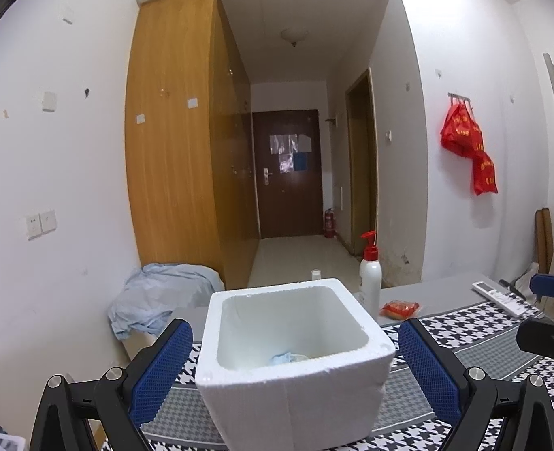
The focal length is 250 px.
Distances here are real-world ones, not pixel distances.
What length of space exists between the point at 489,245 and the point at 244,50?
3087 mm

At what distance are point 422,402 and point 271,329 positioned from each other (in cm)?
25.7

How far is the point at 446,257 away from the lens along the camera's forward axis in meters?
1.365

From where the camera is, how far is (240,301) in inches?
12.68

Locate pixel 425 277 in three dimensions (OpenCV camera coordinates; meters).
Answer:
(0.967, 0.323, 1.397)

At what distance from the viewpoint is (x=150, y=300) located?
1.123 m

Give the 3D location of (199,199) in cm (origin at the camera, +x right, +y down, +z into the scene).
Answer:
(-45.8, -15.8, 141.4)

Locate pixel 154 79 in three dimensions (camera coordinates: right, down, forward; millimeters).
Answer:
(-788, -934, 1247)

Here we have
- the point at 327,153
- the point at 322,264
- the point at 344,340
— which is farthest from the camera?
the point at 327,153

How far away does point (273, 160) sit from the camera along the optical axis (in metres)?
3.808

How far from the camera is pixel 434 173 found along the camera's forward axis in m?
1.261

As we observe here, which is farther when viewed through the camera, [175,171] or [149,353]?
[175,171]

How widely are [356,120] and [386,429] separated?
114.97 inches

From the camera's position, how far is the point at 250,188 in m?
3.226

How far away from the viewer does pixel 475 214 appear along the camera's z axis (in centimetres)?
130.1

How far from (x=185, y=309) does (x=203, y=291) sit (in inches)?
28.00

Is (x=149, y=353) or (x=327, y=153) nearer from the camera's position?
(x=149, y=353)

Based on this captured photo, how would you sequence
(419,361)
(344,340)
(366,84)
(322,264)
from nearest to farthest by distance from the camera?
(419,361) → (344,340) → (366,84) → (322,264)

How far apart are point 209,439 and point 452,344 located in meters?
0.449

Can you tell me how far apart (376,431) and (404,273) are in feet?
5.357

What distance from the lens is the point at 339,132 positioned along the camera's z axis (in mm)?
3171

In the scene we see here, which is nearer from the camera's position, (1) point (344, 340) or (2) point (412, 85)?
(1) point (344, 340)

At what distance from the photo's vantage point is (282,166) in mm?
3827
